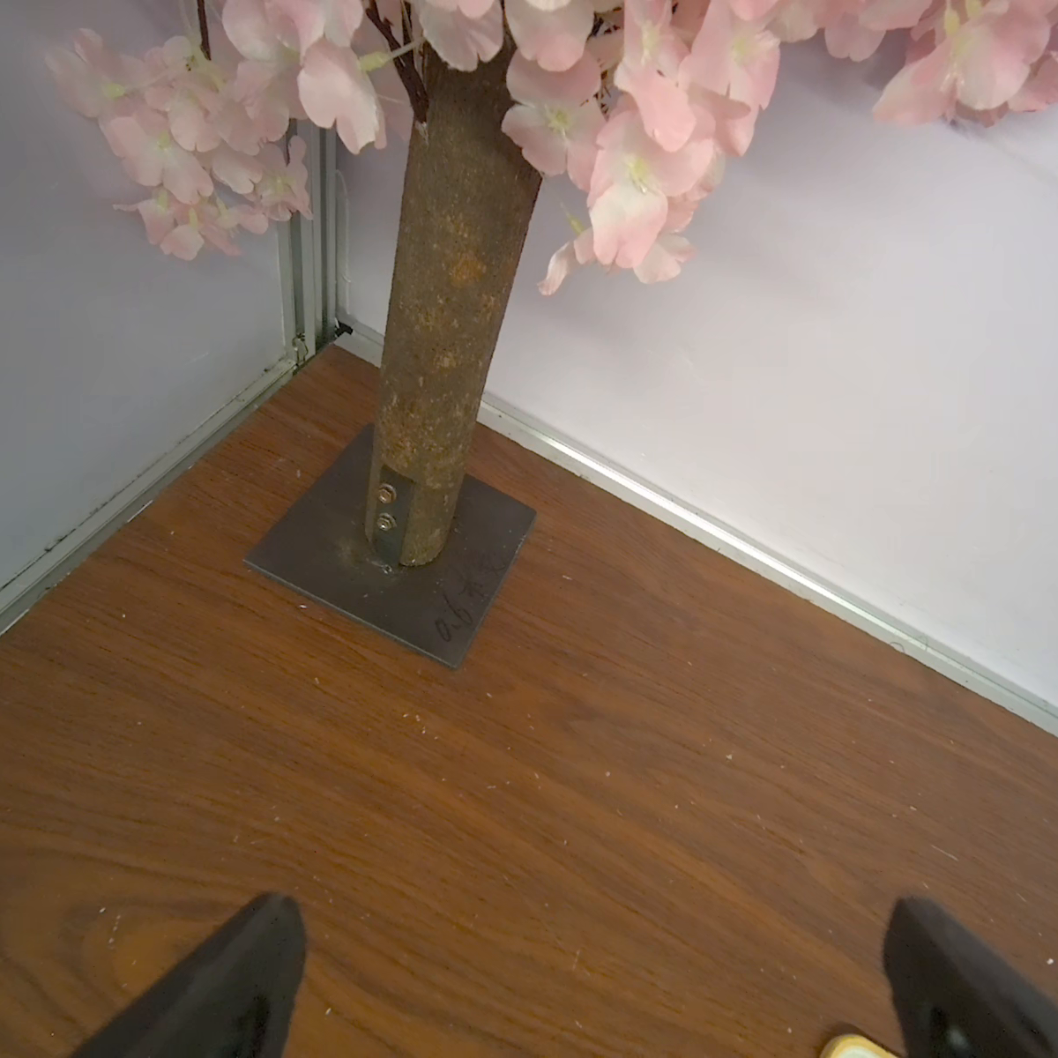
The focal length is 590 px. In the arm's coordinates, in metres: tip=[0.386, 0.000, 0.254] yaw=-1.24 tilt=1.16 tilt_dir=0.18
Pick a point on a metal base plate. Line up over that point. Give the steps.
Metal base plate: at (423, 604)
Spot straight below the gripper: (421, 1007)
Gap right in the image ≈ -0.034 m
Gap up in the image ≈ 0.201 m
Image right, in the arm's axes = (cos(yaw), sin(yaw)) = (cos(-1.24), sin(-1.24)) = (0.325, -0.946)
Image up, in the arm's axes = (-sin(yaw), cos(yaw)) = (0.946, 0.325)
Move = gap right × image right + gap up × image up = -0.034 × (0.325, -0.946) + 0.201 × (0.946, 0.325) = (0.179, 0.097) m
Goal = tip + move = (0.386, 0.000) + (0.179, 0.097) = (0.565, 0.097) m
Length of the move = √(0.179² + 0.097²) = 0.204 m
Lined up before the move (within 0.02 m)? 0.204 ≥ 0.02, so no
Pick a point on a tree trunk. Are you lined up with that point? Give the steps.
Tree trunk: at (470, 185)
Spot straight below the gripper: (421, 1007)
Gap right in the image ≈ -0.048 m (measured parallel to the ground, though from here the point appears right of the landing spot)
Gap up in the image ≈ 0.217 m
Image right, in the arm's axes = (cos(yaw), sin(yaw)) = (cos(-1.24), sin(-1.24)) = (0.325, -0.946)
Image up, in the arm's axes = (-sin(yaw), cos(yaw)) = (0.946, 0.325)
Move = gap right × image right + gap up × image up = -0.048 × (0.325, -0.946) + 0.217 × (0.946, 0.325) = (0.190, 0.116) m
Goal = tip + move = (0.386, 0.000) + (0.190, 0.116) = (0.576, 0.116) m
Length of the move = √(0.190² + 0.116²) = 0.223 m
Lined up (within 0.02 m)? 0.223 ≥ 0.02, so no
